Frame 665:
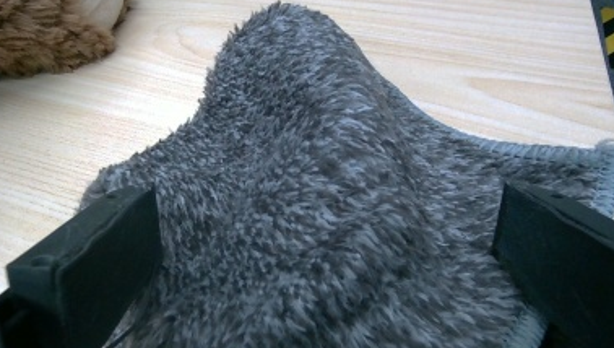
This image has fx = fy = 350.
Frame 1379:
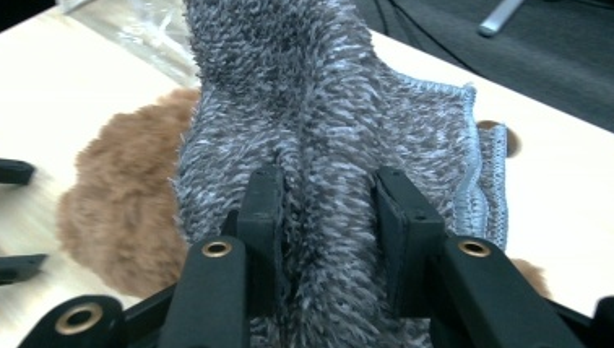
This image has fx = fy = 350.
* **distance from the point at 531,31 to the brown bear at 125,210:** 183.5 cm
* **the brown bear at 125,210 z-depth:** 21.9 cm
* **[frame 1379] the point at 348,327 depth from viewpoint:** 8.5 cm
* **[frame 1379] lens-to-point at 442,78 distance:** 41.4 cm
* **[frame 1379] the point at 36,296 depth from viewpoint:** 25.5 cm
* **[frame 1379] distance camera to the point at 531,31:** 154.8 cm
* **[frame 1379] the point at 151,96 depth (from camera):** 37.1 cm
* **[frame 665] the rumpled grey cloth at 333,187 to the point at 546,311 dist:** 4.8 cm
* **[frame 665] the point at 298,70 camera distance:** 11.4 cm
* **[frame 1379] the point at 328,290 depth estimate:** 8.7 cm
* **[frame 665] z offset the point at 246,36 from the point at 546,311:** 6.3 cm
